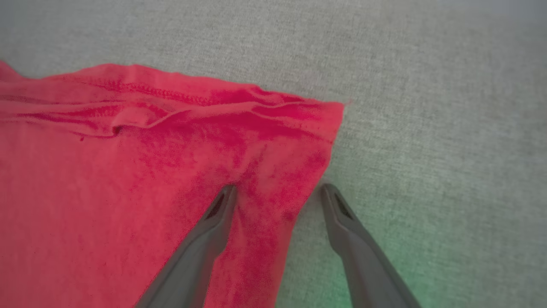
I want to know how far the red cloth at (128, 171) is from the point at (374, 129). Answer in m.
~0.153 meters

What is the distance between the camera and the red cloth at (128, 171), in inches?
~5.1 inches

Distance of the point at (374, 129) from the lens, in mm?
~130 millimeters

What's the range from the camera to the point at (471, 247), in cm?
~11.5 centimeters

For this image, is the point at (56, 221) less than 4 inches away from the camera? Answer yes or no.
No

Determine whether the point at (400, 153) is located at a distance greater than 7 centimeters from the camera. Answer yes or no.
Yes

